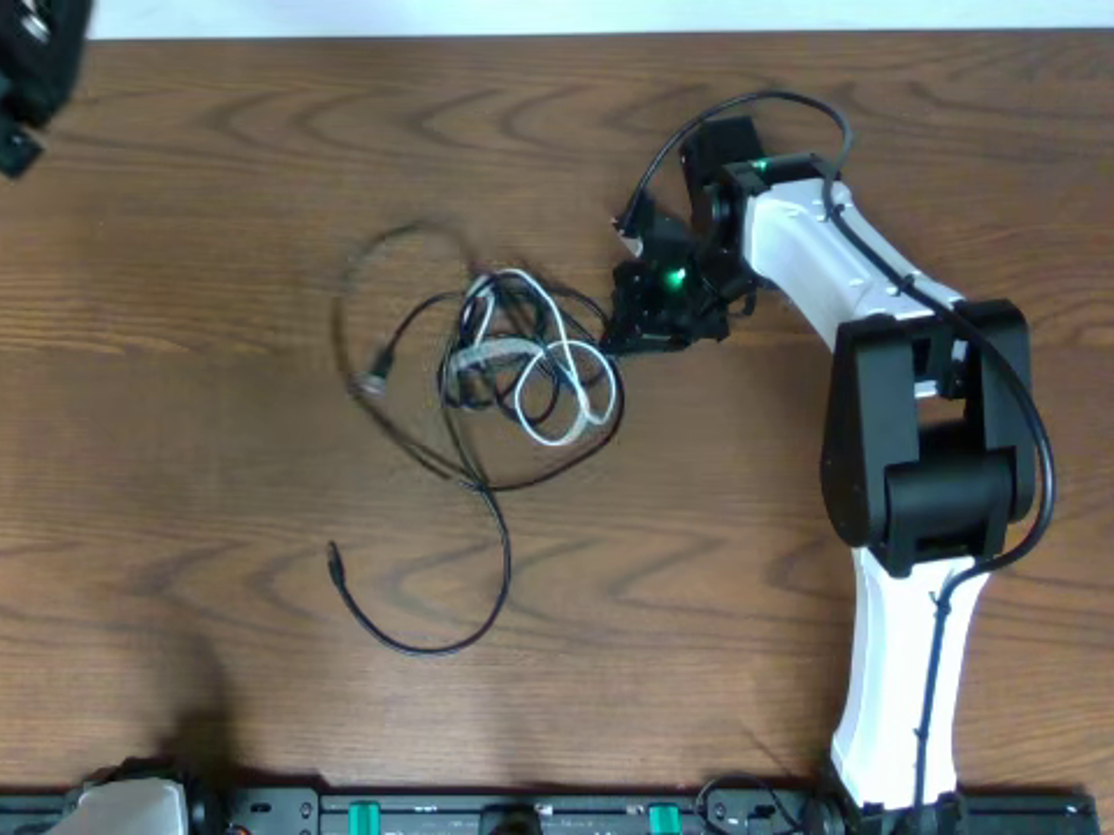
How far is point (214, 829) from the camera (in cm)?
72.8
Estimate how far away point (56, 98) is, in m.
0.342
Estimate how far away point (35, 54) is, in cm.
34.0
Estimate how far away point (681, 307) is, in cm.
85.1
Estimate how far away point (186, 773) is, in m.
0.700
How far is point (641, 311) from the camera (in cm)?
86.3
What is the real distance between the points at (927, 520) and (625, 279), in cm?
36.6
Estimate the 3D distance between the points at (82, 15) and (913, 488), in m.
0.454
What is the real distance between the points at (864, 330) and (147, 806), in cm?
49.5
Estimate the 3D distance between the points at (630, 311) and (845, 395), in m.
0.313
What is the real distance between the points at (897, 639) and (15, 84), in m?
0.534
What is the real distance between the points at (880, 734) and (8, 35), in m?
0.597
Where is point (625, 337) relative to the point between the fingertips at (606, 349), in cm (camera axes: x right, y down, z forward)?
-0.1, -0.3, -9.6
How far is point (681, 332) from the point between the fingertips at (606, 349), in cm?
10.3
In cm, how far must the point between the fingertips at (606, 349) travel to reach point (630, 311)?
11.0
